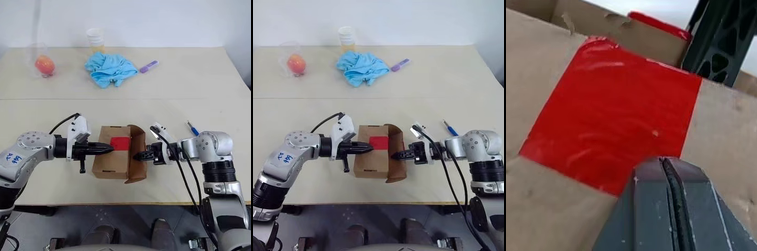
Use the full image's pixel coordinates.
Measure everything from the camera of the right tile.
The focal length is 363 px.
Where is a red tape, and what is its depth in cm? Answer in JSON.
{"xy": [610, 115], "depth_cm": 11.5}
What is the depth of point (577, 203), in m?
0.10
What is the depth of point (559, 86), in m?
0.12
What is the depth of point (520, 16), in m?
0.13
